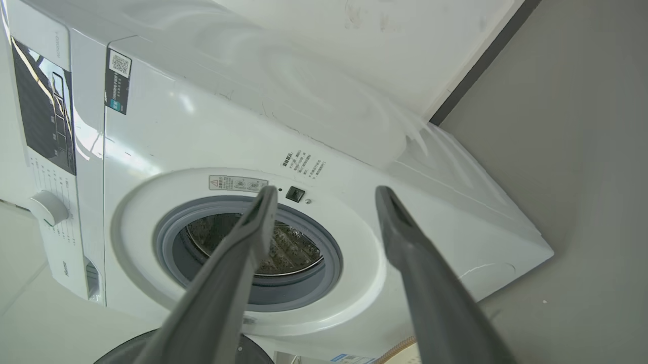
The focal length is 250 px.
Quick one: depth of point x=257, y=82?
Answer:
about 34.3cm
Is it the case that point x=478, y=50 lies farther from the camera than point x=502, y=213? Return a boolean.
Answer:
true
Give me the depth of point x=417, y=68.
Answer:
about 81.8cm
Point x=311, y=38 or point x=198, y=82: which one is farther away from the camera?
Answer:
point x=311, y=38
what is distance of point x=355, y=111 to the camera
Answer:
about 47.3cm
